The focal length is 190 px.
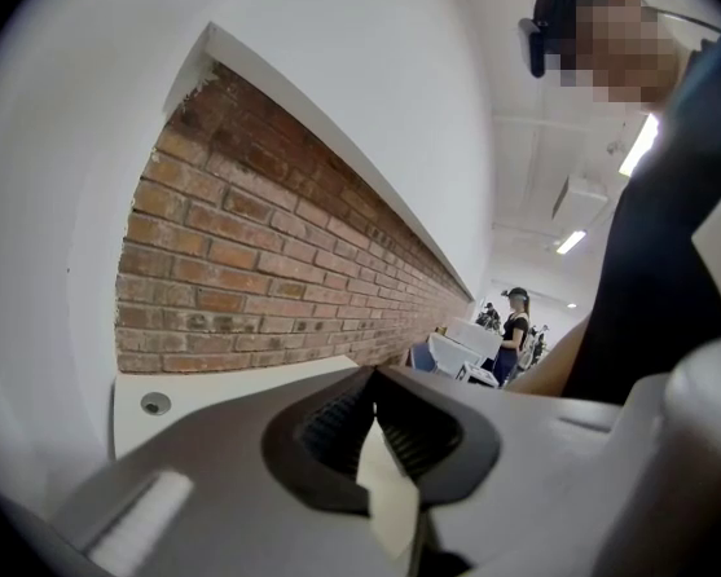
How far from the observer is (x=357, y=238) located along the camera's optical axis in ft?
2.35

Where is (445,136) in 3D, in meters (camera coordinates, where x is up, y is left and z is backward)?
(0.685, -0.385, -0.687)

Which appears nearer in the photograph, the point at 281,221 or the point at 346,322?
the point at 281,221

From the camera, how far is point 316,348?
738 millimetres

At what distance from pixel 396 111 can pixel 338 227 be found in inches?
15.67

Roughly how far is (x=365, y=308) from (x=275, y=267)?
509mm

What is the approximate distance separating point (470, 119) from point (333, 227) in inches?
46.97

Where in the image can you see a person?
[514,327]

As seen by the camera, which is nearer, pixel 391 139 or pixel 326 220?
pixel 391 139

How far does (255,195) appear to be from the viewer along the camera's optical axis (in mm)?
398

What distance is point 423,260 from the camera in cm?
128.3

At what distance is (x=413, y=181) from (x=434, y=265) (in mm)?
979

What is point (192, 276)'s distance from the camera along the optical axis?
0.35 m

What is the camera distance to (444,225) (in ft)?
3.19

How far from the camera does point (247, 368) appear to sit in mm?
527

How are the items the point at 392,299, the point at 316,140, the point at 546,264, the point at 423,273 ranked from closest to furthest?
1. the point at 316,140
2. the point at 392,299
3. the point at 423,273
4. the point at 546,264

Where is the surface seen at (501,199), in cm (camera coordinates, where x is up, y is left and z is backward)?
(143.9, -232.8, -258.2)

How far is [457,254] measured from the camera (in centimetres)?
139.9
